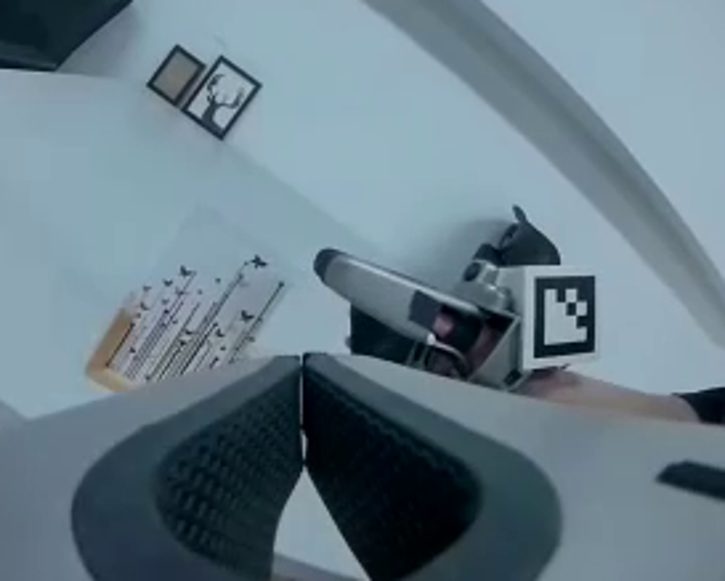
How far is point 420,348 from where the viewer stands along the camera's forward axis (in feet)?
0.95

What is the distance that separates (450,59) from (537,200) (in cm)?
52.5

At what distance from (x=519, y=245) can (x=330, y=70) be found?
716 millimetres

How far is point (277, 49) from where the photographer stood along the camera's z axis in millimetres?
928

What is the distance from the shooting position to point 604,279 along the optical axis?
1406 mm

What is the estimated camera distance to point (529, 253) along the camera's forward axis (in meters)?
1.15

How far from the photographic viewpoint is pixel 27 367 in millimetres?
208

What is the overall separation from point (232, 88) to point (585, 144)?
110.5cm

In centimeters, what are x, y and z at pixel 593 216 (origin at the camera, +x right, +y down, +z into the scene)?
(78.9, -21.4, 128.7)

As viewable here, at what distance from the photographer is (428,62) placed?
998 mm

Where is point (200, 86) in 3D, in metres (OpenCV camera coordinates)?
(-0.440, -0.545, 0.931)

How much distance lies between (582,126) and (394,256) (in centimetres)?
70.9

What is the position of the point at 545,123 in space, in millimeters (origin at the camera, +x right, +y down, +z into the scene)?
(579, -480, 1122)

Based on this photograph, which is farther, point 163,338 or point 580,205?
point 580,205

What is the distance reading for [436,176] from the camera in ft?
3.77

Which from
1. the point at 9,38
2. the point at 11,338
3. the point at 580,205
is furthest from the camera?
the point at 580,205

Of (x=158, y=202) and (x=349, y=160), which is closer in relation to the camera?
(x=158, y=202)

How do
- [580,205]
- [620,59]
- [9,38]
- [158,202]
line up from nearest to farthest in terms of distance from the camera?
[158,202]
[9,38]
[620,59]
[580,205]

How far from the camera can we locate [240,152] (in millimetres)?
1028

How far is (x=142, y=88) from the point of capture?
85.5cm

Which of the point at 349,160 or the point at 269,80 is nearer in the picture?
the point at 269,80

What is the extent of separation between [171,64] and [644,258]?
174.4 centimetres

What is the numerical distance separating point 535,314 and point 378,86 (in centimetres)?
95.3
